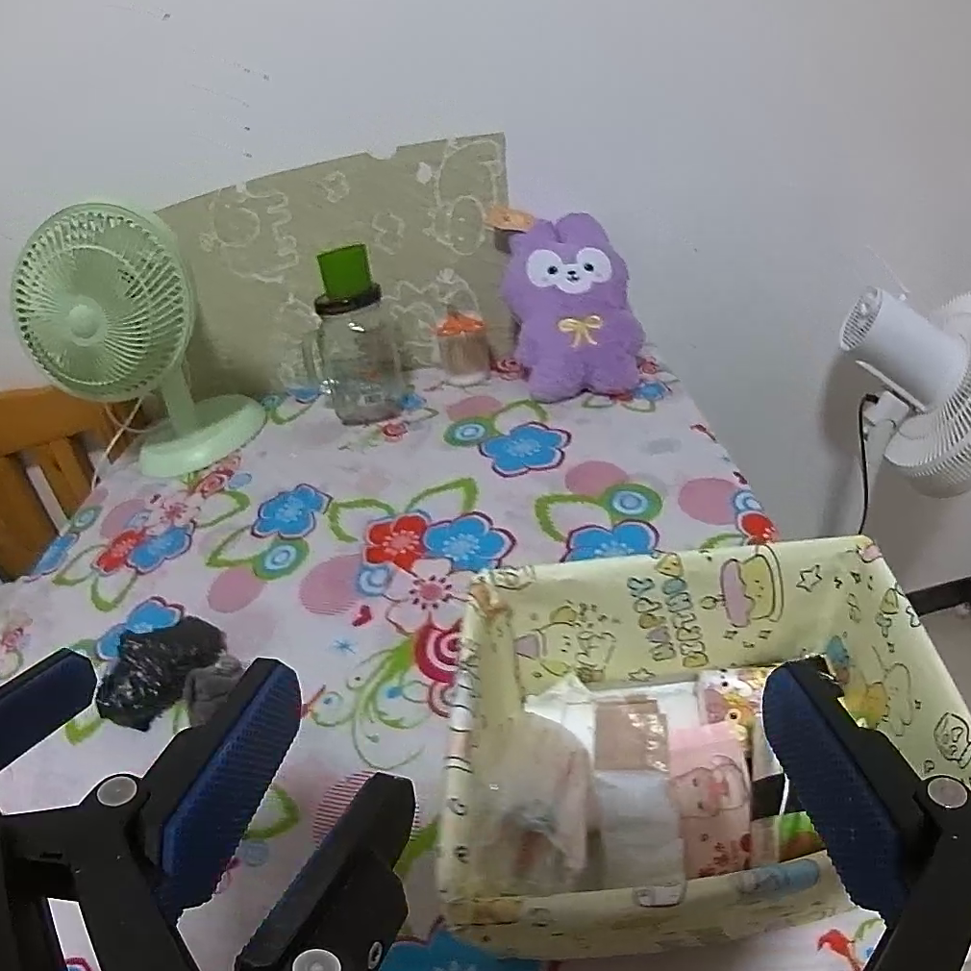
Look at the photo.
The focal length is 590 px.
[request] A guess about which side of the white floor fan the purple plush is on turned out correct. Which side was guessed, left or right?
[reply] left
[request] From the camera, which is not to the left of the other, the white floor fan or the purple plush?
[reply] the white floor fan
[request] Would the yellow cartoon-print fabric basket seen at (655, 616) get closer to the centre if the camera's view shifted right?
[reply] yes
